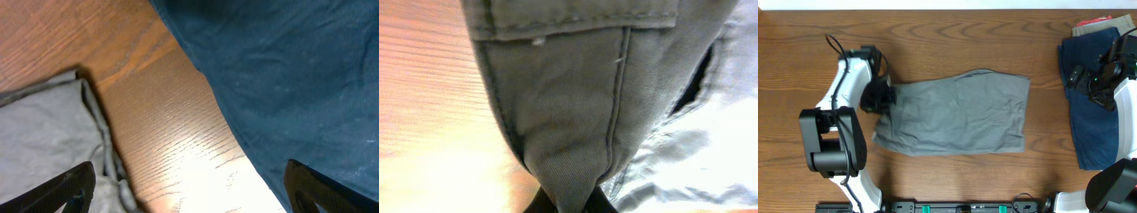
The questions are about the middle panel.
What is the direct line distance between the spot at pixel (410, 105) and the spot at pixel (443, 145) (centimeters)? 4.6 cm
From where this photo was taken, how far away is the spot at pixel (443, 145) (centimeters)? 16.8 cm
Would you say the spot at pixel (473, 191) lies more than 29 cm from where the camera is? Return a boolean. False
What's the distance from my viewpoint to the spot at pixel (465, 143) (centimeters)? 16.8 cm
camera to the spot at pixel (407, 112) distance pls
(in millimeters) 143 mm
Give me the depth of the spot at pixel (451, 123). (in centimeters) 15.3 cm
